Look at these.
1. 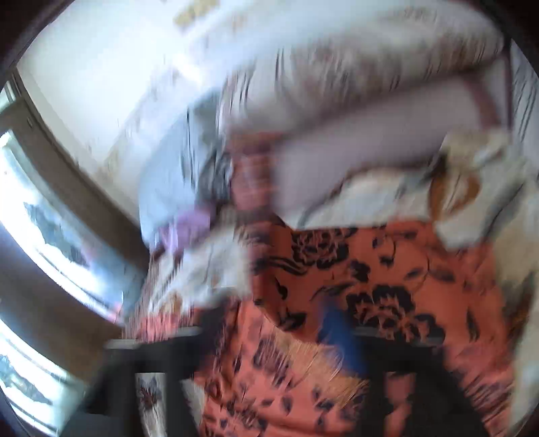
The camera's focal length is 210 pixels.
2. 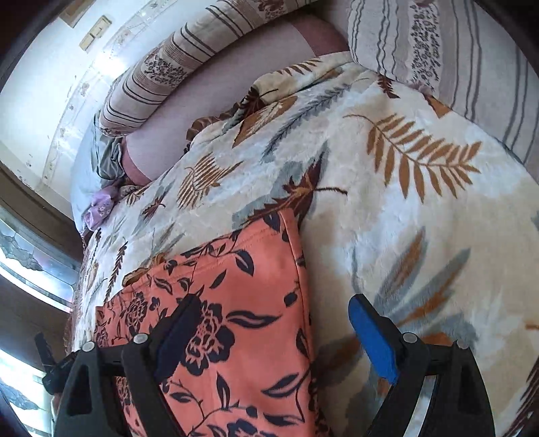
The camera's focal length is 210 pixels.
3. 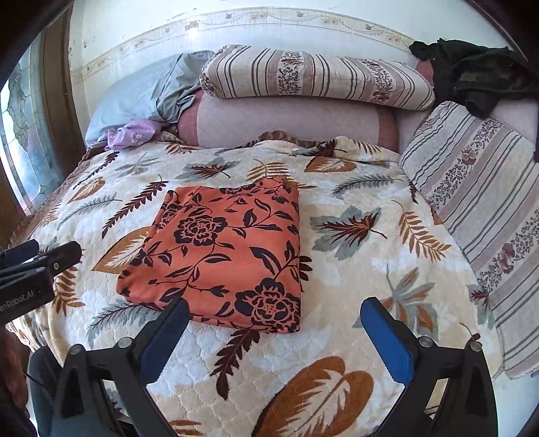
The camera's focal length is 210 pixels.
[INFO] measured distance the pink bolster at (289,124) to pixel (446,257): 22 inches
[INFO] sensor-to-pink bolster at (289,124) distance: 23 inches
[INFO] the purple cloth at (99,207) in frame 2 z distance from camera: 22 inches
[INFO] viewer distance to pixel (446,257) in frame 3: 13 inches
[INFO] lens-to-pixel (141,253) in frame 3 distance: 10 inches
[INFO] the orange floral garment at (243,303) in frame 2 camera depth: 6 inches
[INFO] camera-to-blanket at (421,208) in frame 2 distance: 6 inches
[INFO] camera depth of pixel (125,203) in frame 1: 41 inches
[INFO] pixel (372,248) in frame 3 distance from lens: 13 inches
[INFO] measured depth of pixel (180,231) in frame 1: 23 inches
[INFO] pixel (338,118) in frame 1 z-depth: 14 inches
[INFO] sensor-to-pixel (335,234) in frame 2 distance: 7 inches
